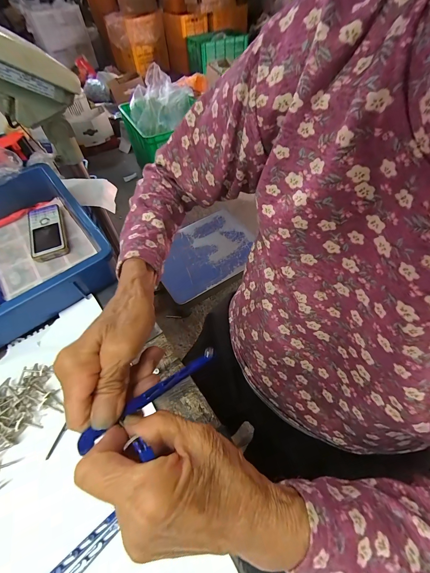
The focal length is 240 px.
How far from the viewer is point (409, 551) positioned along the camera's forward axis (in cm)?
14.1

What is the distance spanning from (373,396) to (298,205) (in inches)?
6.73

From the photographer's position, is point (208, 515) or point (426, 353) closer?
point (208, 515)

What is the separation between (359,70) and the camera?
0.139 m

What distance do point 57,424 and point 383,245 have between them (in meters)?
0.368

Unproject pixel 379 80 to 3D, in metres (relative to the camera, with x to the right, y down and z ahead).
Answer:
(0.085, -0.106, 0.126)

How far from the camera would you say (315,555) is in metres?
0.131

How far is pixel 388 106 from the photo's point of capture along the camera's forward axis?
12.6 cm

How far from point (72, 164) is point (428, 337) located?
78.6 centimetres

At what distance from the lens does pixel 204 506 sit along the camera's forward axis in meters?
0.121

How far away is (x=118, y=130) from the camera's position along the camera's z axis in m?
2.393

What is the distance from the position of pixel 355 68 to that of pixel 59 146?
698 millimetres

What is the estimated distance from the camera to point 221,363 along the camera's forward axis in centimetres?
40.6

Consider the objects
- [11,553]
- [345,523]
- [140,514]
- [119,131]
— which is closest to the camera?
[140,514]

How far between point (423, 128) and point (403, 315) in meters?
0.102

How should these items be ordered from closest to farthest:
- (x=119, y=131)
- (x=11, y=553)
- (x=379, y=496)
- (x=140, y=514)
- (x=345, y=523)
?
(x=140, y=514) < (x=345, y=523) < (x=379, y=496) < (x=11, y=553) < (x=119, y=131)

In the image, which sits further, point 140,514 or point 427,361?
point 427,361

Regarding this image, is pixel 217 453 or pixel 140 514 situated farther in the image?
pixel 217 453

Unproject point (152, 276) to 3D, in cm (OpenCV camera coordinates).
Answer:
(-6.1, -1.0, 23.9)

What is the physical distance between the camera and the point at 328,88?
0.498ft

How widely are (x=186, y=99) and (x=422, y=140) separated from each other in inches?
79.64

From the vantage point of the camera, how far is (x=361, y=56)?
0.458 feet

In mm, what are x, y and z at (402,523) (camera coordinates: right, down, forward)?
(113, 143, 148)
